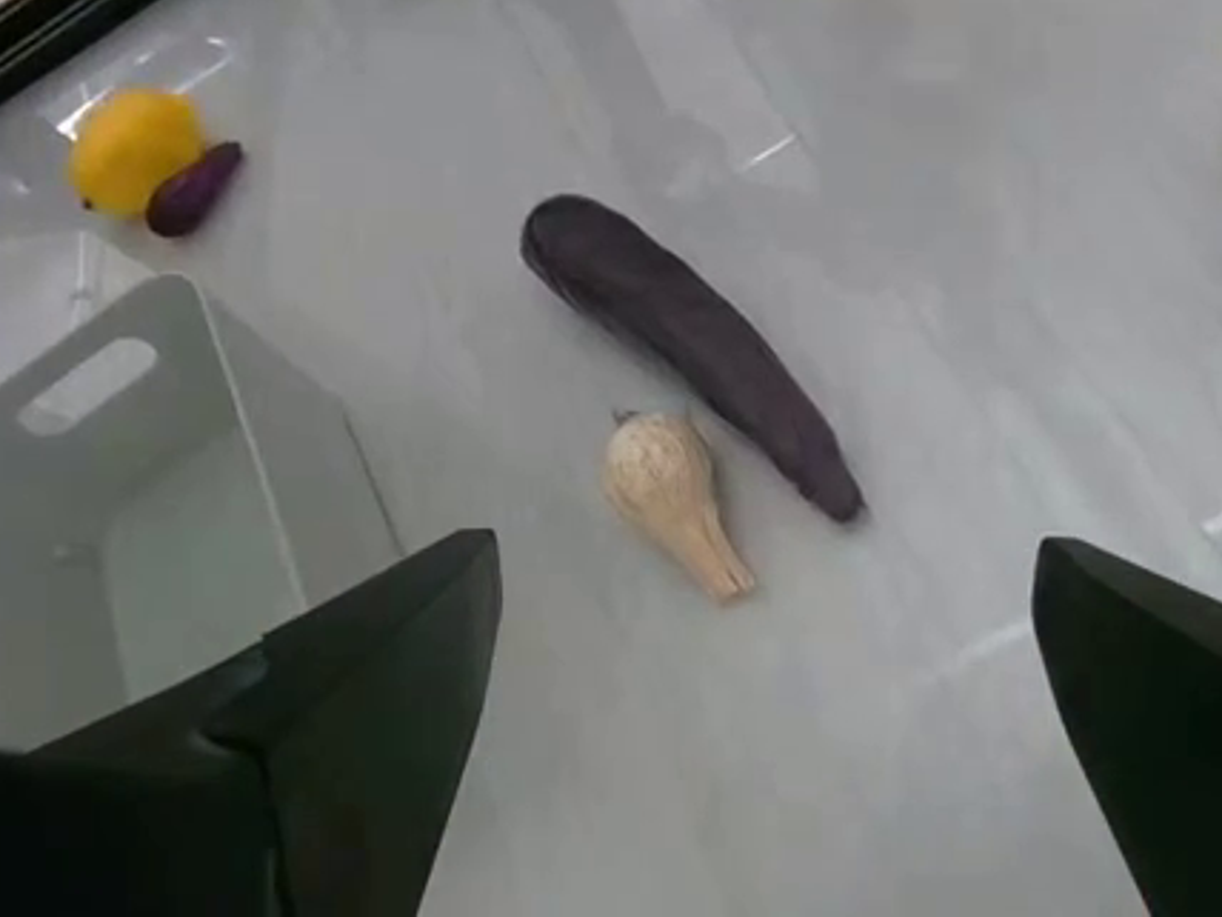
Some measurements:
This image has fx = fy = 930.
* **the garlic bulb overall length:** 5.9 cm
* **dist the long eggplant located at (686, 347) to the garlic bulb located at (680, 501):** 5.3 cm
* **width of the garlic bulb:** 2.8 cm
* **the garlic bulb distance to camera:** 29.0 cm
